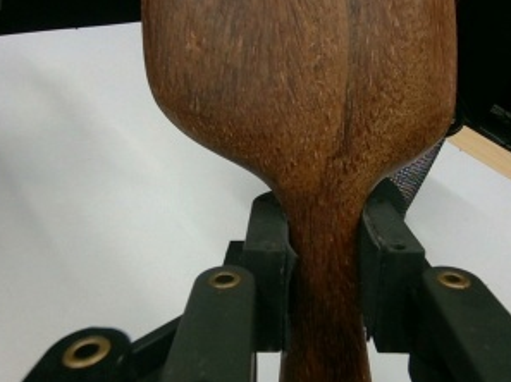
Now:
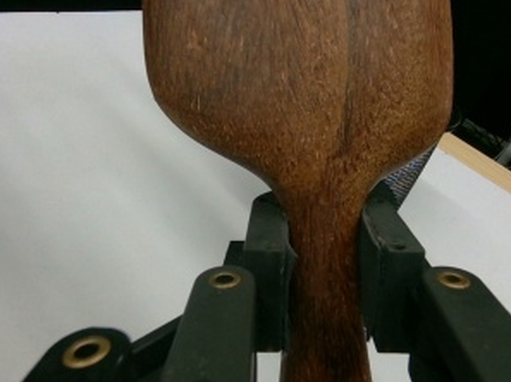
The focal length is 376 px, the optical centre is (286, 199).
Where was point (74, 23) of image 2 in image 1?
[93, 37]
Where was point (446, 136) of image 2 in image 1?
[463, 131]
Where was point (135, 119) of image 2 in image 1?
[149, 130]
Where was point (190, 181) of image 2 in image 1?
[200, 190]
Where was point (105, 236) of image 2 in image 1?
[121, 246]
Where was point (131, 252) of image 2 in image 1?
[144, 260]
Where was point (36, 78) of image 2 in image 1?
[58, 94]
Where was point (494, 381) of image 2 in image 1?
on the gripper
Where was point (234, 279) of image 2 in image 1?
on the gripper
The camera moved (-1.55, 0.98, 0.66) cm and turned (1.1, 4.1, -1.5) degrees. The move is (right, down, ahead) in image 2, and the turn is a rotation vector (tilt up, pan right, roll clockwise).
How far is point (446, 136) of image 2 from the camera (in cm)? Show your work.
Same point in image 1: (463, 131)
Lens distortion: small
Corrected for the turn = (463, 131) rotated by (-1.1, -4.1, 1.5) degrees = (432, 145)
Parallax in x = 432 - 446 = -14 px
Pixels from centre = 432 - 286 = 146 px
Depth = (focal length * move right - pixels from centre * move ahead) / parallax = (376 * (-1.55) - 146 * 0.66) / (-14) = (-582.8 - 96.36) / (-14) = -679.16 / (-14) = 48.5 cm
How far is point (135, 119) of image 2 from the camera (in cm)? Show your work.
Same point in image 1: (149, 130)
Lens distortion: small
Corrected for the turn = (149, 130) rotated by (-1.1, -4.1, 1.5) degrees = (120, 132)
Parallax in x = 120 - 135 = -15 px
Pixels from centre = 120 - 286 = -166 px
Depth = (focal length * move right - pixels from centre * move ahead) / parallax = (376 * (-1.55) - (-166) * 0.66) / (-15) = (-582.8 - (-109.56)) / (-15) = -473.24 / (-15) = 31.5 cm
